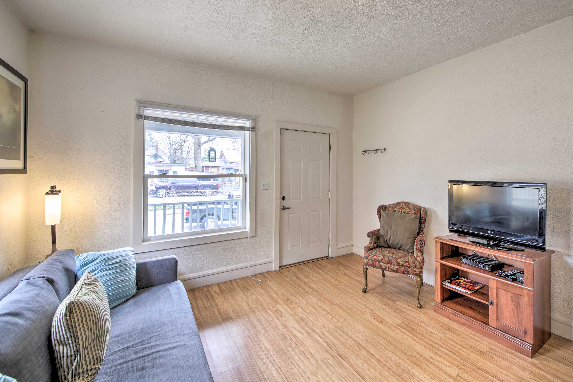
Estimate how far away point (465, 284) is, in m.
2.318
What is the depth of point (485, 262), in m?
2.148
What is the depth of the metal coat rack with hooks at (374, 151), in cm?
367.4
